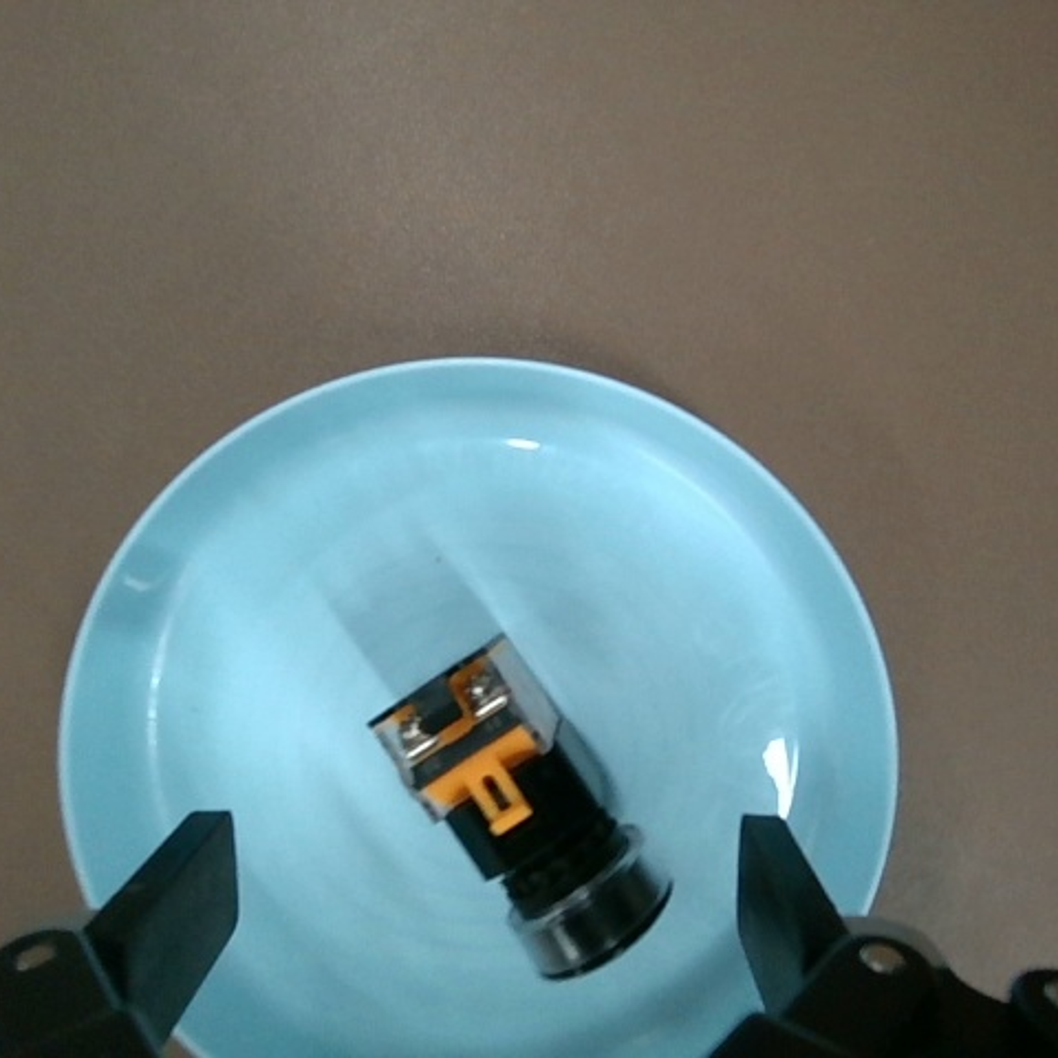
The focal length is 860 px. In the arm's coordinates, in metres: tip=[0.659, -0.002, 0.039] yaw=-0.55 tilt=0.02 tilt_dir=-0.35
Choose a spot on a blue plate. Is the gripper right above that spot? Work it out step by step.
Blue plate: at (413, 512)
Where the gripper would land: (488, 844)
Offset right in the image ≈ -0.017 m
Offset up in the image ≈ 0.066 m
Image right, in the arm's axes = (cos(yaw), sin(yaw)) = (cos(-0.55), sin(-0.55)) = (0.853, -0.523)
Image up, in the arm's axes = (-sin(yaw), cos(yaw)) = (0.523, 0.853)
Move = offset right * image right + offset up * image up = -0.017 * (0.853, -0.523) + 0.066 * (0.523, 0.853) = (0.020, 0.065) m
New position = tip + move = (0.659, -0.002) + (0.020, 0.065) = (0.679, 0.063) m
Distance to move = sqrt(0.020^2 + 0.065^2) = 0.068 m
Lined up (within 0.02 m)? 0.068 >= 0.02, so no
